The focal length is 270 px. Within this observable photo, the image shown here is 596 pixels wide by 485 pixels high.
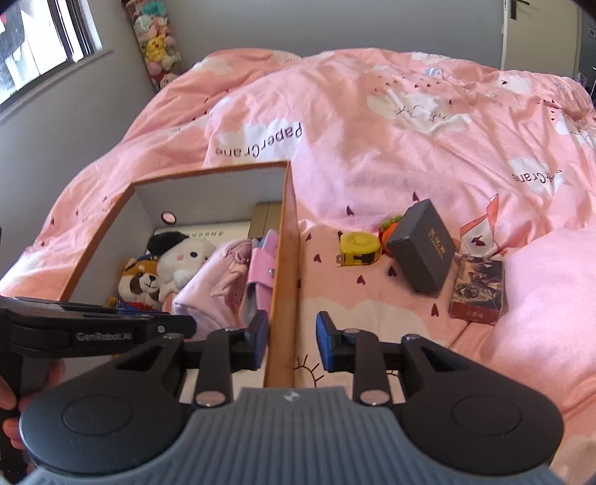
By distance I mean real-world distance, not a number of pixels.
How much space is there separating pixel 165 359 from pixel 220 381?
2.1cm

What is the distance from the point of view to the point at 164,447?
0.037 metres

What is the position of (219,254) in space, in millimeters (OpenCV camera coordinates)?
(-70, 4, 257)

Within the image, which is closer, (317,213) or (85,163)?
(317,213)

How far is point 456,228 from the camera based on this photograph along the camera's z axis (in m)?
0.324

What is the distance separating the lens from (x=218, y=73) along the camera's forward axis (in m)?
0.732

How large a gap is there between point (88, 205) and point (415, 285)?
0.582m

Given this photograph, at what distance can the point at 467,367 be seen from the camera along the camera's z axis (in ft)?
0.201

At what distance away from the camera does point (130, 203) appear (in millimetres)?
315

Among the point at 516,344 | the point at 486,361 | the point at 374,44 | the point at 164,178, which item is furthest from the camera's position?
the point at 374,44

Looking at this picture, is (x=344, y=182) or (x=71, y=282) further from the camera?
(x=344, y=182)

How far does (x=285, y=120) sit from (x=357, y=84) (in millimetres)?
206

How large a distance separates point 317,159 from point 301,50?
1.673 m

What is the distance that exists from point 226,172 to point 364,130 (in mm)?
263

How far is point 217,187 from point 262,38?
1.809 metres

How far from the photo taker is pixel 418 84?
1.723ft

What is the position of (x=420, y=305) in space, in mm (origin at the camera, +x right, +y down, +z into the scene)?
(134, 58, 269)

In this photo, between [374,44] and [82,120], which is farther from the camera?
[374,44]

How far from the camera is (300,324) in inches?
10.82

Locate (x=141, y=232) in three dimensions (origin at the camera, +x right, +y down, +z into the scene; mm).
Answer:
(-209, -24, 344)

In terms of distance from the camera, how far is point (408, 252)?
10.16 inches

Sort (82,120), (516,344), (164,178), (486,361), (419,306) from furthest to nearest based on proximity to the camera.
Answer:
(82,120)
(164,178)
(419,306)
(486,361)
(516,344)

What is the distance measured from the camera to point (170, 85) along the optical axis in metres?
0.686
